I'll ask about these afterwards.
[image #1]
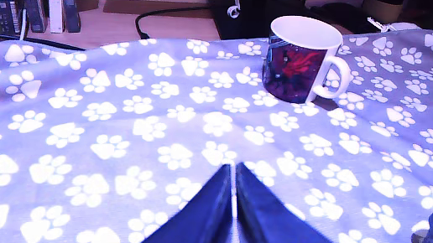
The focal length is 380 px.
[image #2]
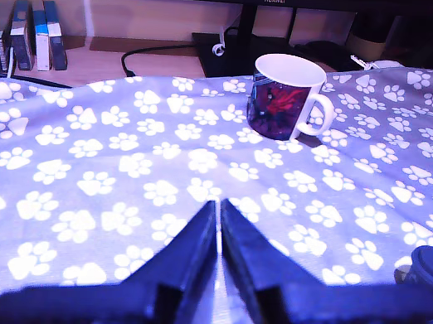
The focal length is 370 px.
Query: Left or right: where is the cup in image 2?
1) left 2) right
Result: 2)
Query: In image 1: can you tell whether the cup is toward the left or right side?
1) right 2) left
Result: 1)
